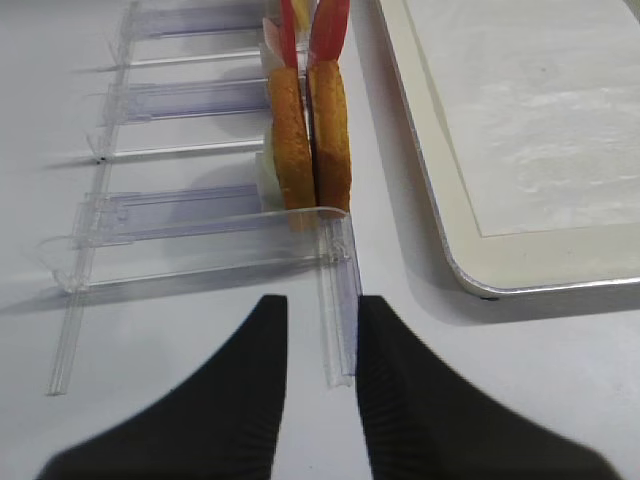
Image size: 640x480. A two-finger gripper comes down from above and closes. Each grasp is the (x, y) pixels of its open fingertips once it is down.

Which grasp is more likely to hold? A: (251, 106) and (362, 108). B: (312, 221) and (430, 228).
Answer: A

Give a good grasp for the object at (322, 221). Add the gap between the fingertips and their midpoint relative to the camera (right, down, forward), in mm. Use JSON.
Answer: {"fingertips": [[253, 135], [366, 136]], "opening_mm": 66, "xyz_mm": [-7, -47, 284]}

